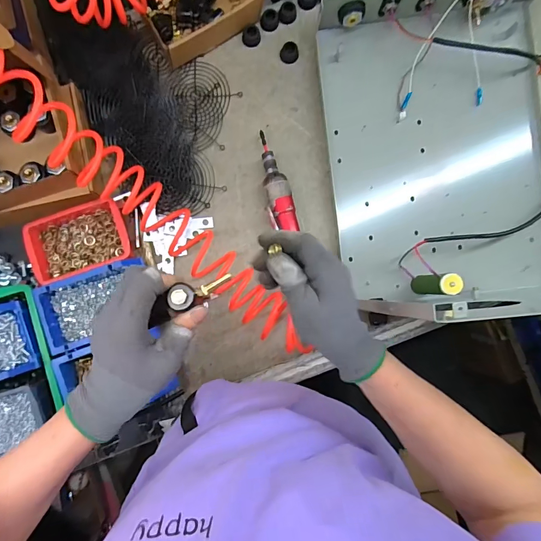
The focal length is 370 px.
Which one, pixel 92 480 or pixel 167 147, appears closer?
pixel 167 147

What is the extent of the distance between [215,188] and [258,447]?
41.6 centimetres

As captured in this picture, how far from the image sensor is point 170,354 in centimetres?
28.5

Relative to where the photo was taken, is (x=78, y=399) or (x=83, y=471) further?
(x=83, y=471)

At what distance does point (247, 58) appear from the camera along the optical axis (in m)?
0.635

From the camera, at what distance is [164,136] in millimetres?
579

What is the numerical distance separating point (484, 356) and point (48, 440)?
3.815 feet

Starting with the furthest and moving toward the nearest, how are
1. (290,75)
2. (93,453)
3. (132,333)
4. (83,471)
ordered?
1. (83,471)
2. (290,75)
3. (93,453)
4. (132,333)

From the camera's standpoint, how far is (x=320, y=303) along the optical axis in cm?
32.2

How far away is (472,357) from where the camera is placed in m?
1.164

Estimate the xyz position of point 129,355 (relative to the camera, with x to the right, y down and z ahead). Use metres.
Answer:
(-0.109, 0.065, 0.273)

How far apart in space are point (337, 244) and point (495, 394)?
84.3 centimetres

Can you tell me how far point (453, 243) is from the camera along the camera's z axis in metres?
0.619

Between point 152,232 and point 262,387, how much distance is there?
0.973 ft

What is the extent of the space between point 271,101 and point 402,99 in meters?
0.204

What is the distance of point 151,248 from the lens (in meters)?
0.588

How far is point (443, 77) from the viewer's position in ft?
2.042

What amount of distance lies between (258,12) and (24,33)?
1.151ft

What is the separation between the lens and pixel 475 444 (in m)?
0.325

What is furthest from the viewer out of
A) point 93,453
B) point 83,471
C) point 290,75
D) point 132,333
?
point 83,471

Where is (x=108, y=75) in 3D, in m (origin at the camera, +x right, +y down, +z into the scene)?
(-0.258, -0.306, 0.579)

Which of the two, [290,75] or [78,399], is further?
[290,75]

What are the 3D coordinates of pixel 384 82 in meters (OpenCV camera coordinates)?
(0.174, -0.292, 0.617)
